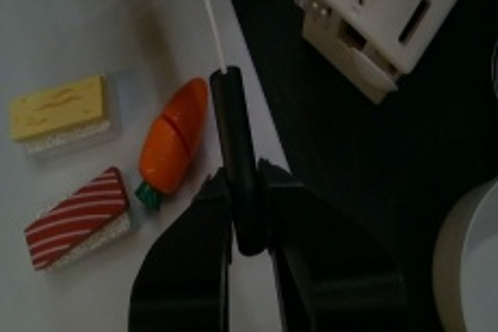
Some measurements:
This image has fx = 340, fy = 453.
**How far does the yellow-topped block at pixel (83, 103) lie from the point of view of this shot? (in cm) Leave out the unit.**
27.0

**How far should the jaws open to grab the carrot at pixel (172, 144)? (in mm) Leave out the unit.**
34

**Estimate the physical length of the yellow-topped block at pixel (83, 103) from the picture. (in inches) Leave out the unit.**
3.2

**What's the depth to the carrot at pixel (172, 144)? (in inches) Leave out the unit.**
10.0

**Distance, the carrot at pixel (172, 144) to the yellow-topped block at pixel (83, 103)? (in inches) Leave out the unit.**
3.1

